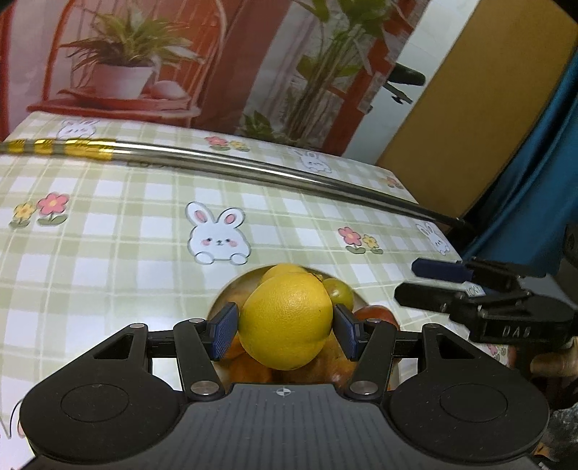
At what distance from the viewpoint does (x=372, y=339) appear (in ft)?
0.279

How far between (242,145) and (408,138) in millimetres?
485

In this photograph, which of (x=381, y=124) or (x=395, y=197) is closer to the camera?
(x=395, y=197)

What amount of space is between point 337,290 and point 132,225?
0.215m

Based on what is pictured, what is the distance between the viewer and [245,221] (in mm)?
323

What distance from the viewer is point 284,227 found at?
0.345 m

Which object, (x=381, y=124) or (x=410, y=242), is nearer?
(x=410, y=242)

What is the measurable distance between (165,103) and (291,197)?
1.350 feet

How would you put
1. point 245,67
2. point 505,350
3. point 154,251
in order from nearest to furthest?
point 154,251 < point 505,350 < point 245,67

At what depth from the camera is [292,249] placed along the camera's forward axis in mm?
323

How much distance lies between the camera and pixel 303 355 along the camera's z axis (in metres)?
0.125

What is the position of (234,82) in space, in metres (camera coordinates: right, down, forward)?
(-0.121, -0.387, 0.559)

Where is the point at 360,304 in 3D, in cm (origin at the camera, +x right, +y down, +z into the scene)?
(7.7, 6.3, 26.5)

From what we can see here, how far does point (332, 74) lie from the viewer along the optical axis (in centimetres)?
61.9

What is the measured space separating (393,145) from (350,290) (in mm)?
617

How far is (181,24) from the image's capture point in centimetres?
39.3

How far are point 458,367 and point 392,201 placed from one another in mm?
486

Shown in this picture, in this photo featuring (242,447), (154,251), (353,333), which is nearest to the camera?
(242,447)

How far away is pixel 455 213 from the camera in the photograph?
2.184 feet

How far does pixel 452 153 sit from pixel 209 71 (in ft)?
2.146

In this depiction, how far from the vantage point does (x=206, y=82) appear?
533mm

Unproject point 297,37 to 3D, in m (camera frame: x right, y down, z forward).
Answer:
(0.030, -0.492, 0.508)

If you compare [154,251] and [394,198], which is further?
[394,198]
